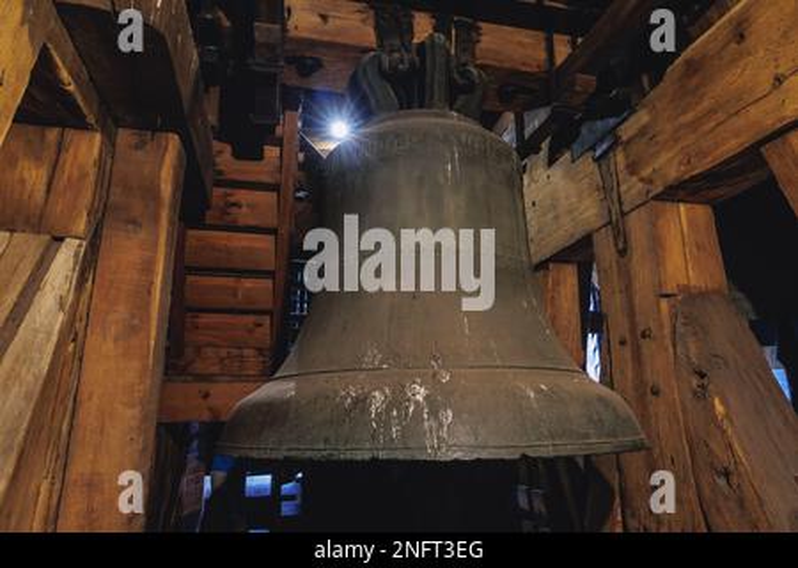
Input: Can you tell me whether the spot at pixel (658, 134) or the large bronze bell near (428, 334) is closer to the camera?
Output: the large bronze bell near (428, 334)
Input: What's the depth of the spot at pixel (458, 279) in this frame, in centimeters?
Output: about 229.0 centimeters
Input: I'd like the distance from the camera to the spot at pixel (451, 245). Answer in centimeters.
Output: about 231.8 centimeters
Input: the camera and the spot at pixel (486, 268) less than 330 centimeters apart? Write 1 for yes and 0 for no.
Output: 1
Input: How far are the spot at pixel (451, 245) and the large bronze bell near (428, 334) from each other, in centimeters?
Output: about 35.2 centimeters
